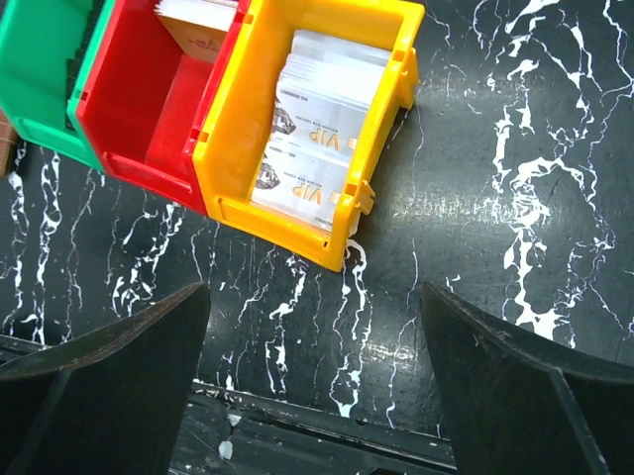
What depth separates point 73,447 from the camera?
68 millimetres

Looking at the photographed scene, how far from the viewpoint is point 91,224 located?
402mm

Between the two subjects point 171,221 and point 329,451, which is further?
point 171,221

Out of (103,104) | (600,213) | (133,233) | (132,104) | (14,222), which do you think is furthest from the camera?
(14,222)

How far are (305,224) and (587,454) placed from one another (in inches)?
10.75

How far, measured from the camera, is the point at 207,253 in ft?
1.18

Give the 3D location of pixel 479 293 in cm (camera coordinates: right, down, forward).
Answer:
(12.2, 3.9, 29.0)

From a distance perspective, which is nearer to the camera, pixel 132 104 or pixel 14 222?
pixel 132 104

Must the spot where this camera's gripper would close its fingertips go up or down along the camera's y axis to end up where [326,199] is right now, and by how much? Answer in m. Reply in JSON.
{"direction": "up", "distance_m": 0.054}

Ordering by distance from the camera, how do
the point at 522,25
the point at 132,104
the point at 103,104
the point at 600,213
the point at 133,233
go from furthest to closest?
the point at 133,233, the point at 132,104, the point at 103,104, the point at 522,25, the point at 600,213

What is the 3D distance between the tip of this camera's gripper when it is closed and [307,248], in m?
0.14

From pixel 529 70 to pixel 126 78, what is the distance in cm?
32.8

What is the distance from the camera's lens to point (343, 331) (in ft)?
1.04

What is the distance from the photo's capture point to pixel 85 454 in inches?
2.83

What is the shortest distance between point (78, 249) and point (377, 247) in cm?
31.3

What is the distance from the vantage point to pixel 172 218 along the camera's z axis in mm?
373

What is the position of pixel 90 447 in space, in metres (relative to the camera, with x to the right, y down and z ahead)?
(-0.043, 0.039, 0.073)

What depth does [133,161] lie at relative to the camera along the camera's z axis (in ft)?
1.09

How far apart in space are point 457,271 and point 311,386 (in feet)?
0.49

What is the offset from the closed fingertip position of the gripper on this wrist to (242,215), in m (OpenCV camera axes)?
(-0.057, -0.040, 0.153)

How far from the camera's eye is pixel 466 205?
0.30 metres

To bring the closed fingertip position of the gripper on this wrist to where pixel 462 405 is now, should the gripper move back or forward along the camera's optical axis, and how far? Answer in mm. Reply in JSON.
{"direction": "back", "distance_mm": 42}

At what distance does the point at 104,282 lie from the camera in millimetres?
392

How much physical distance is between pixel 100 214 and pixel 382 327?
12.06 inches

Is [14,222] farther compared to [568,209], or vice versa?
[14,222]

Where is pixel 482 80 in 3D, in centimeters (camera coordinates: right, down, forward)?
(12.8, -12.5, 29.9)

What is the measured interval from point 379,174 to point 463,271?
10.1 centimetres
